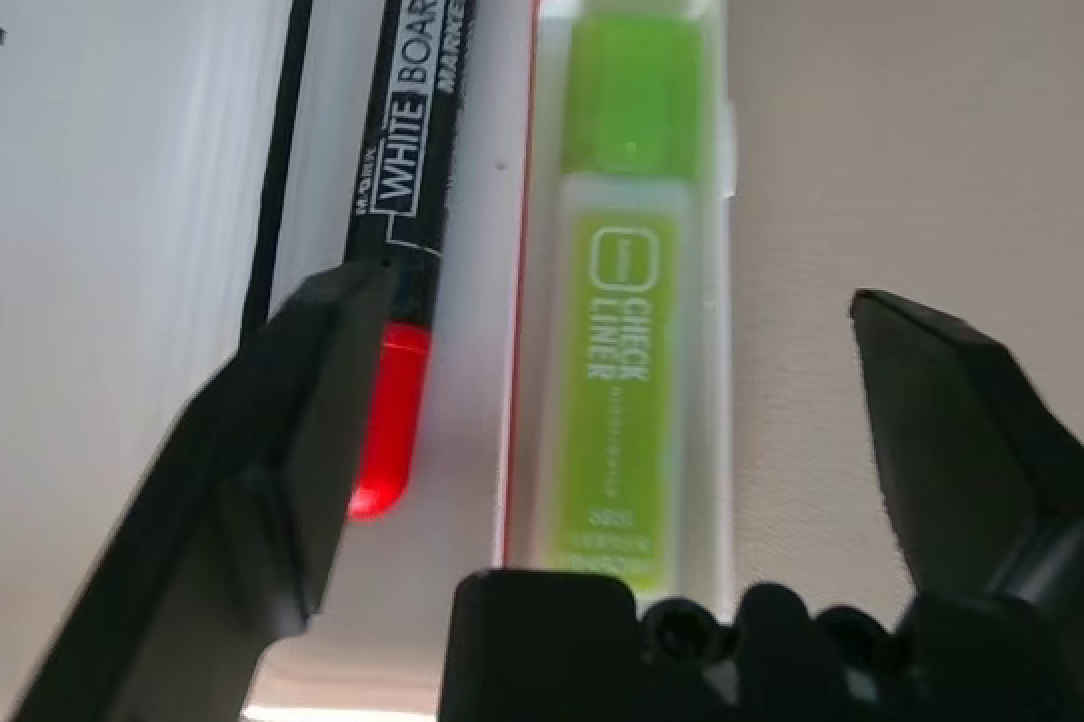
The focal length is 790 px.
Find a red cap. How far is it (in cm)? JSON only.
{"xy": [393, 421], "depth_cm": 13.4}
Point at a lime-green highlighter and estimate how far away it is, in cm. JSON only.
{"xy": [623, 311], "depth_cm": 13.7}
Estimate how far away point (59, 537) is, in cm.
10.9
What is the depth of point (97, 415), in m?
0.117
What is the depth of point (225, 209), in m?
0.141
